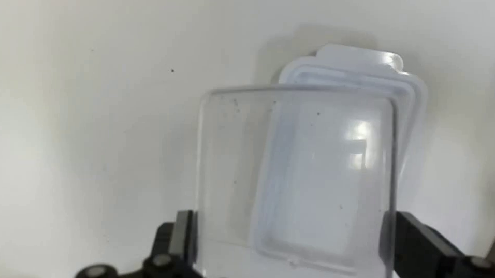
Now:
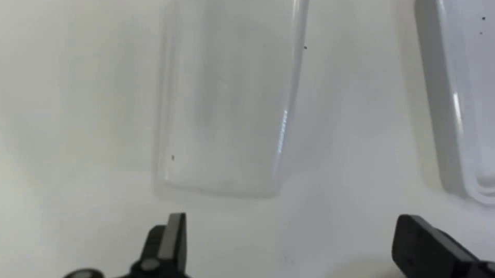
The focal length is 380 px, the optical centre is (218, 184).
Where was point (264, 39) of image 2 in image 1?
[149, 47]
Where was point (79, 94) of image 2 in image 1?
out of view
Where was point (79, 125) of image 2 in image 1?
out of view
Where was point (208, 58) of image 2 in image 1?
[97, 40]
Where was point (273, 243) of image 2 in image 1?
[100, 219]
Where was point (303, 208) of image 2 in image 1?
[133, 202]
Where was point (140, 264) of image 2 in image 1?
on the gripper
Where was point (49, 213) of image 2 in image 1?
out of view
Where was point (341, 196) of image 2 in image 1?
[166, 206]
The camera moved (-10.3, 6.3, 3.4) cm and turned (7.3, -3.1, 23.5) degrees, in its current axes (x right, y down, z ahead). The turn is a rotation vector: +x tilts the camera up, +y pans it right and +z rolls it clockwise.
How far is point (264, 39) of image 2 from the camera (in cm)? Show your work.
Match in image 1: (149, 47)
Lens distortion: small
With the camera's turn undone = (149, 47) rotated by (-7.3, 3.1, -23.5) degrees = (134, 132)
Parallax in x = 134 - 264 = -130 px
Pixels from centre = 134 - 218 = -84 px
Depth = (focal length × move right - pixels from centre × move ahead) / parallax = (380 × (-10.3) - (-84) × 3.4) / (-130) = (-3914 - (-285.6)) / (-130) = -3628.4 / (-130) = 27.9 cm
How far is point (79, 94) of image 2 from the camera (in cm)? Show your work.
Match in image 1: out of view, so can't triangulate
Depth ≈ 30.2 cm
